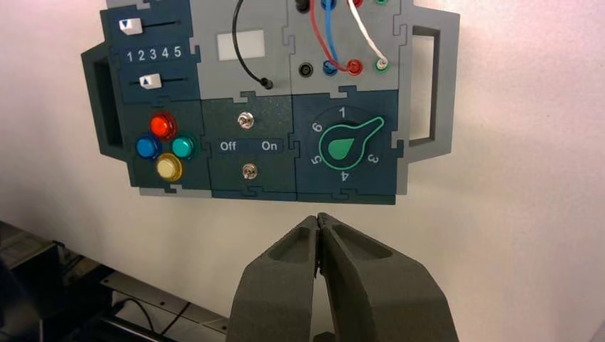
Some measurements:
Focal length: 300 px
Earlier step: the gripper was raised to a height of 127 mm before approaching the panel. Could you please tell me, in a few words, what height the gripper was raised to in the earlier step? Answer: 127 mm
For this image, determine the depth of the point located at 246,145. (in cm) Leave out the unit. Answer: 31.8
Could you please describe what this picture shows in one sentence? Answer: A dark robot gripper points toward a control panel with sliders, colored buttons, toggle switches, a rotary dial and plugged-in cables, lying on a pale surface.
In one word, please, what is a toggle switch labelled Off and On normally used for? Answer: Switching
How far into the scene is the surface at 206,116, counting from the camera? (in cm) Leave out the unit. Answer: 32.2
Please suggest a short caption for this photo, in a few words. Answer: Gripper facing a modular control panel
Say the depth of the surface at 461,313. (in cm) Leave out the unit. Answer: 39.2
